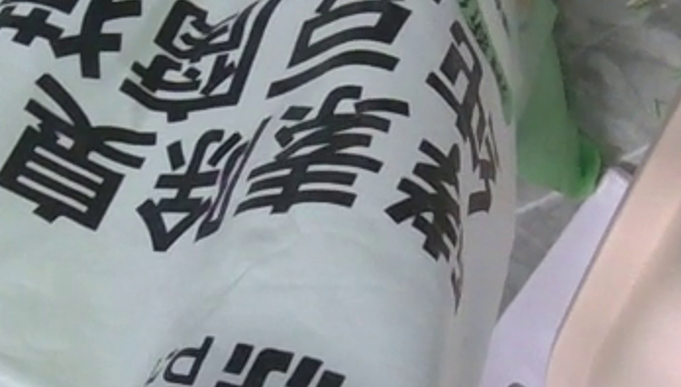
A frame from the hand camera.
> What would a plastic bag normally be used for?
Holding or carrying things
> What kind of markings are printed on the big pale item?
It has bold black East Asian characters printed across it.
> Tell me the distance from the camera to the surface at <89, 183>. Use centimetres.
The surface at <89, 183> lies at roughly 13.7 centimetres from the camera.
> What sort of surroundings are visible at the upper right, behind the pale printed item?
Crumpled greyish and green plastic-like material
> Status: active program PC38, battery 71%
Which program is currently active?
PC38
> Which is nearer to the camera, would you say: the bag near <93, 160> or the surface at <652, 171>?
The bag near <93, 160> and the surface at <652, 171> differ in depth, and the closer of them is the bag near <93, 160>.
